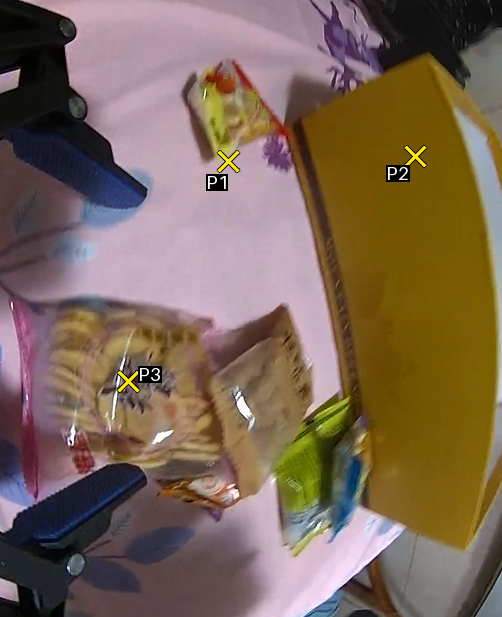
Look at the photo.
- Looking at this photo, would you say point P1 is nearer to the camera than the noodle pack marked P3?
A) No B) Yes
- A) No
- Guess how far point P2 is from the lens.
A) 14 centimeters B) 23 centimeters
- A) 14 centimeters
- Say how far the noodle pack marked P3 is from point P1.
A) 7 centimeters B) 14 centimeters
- B) 14 centimeters
